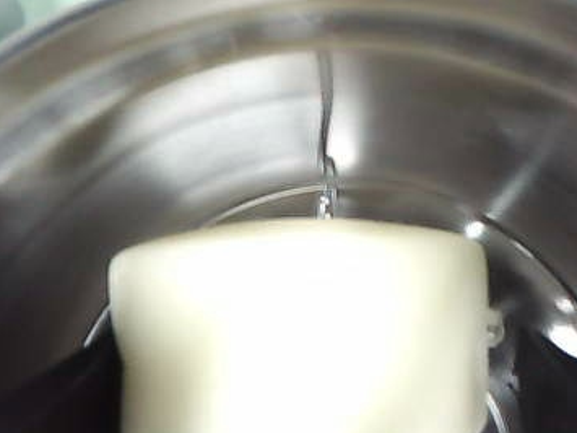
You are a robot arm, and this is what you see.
Depth to point (231, 228), please. In cm, please. Answer: 10.1 cm
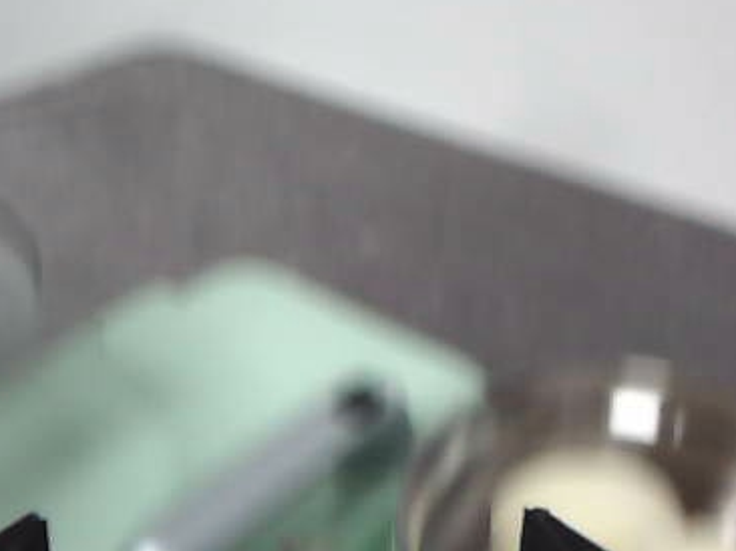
Depth to the pale mass located at (640, 539), please. In cm, please. Answer: 27.3 cm
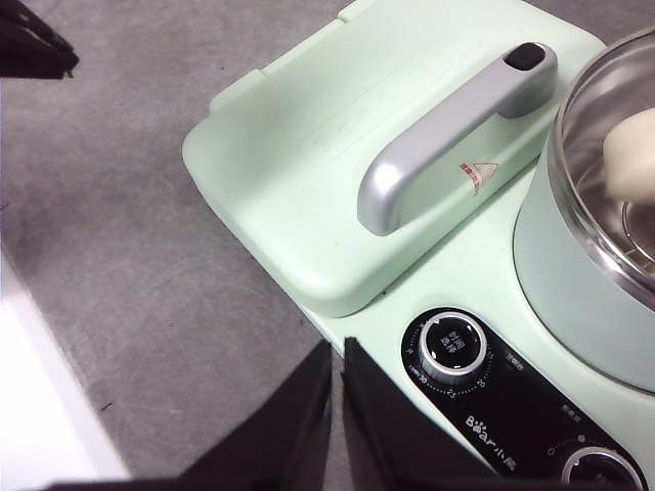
Depth to point (380, 166), please. In cm, please. Answer: 22.7 cm
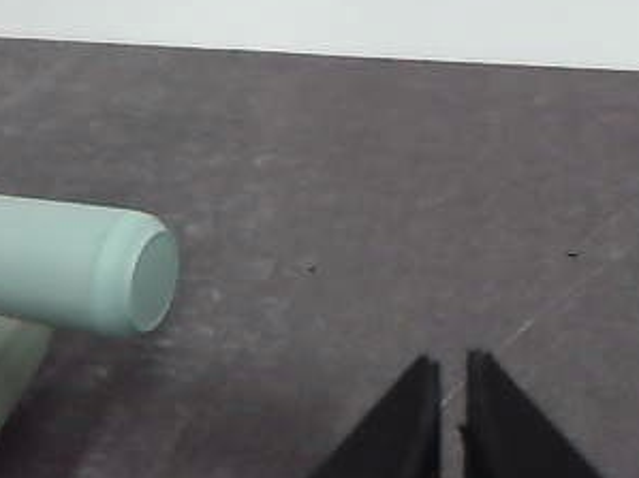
Depth to point (428, 7), please. In cm, please. Answer: 71.5 cm
